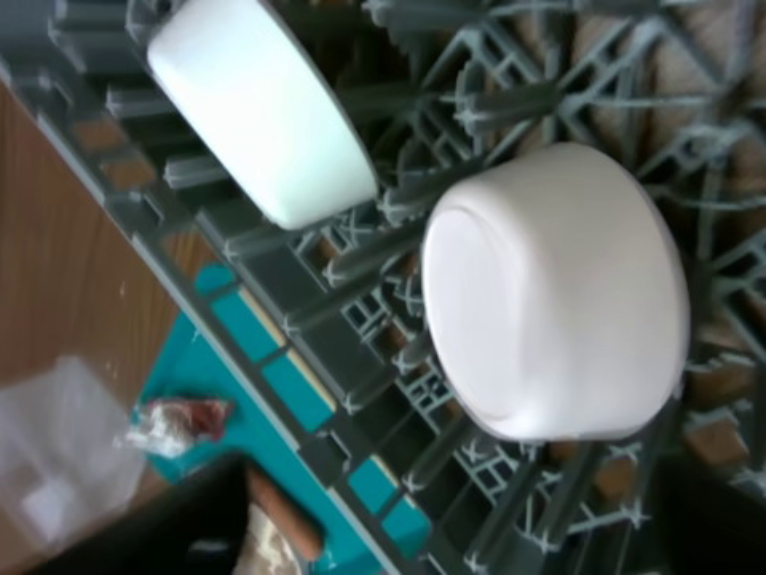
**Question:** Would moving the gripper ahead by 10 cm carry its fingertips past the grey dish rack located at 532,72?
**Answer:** No.

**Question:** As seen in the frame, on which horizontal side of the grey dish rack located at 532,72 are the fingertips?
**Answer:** Left.

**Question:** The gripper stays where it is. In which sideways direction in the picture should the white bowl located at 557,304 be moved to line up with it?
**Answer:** Left.

